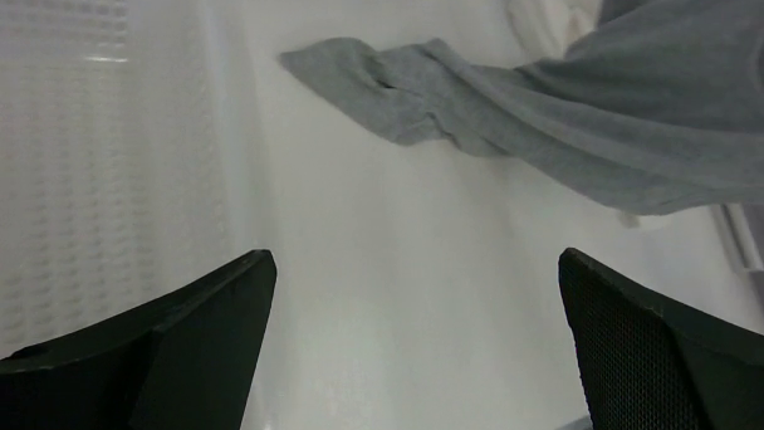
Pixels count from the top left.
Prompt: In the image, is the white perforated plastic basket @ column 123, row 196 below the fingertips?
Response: no

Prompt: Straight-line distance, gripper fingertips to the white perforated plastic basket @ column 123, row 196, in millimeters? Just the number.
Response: 299

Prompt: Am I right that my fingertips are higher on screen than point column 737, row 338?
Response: yes

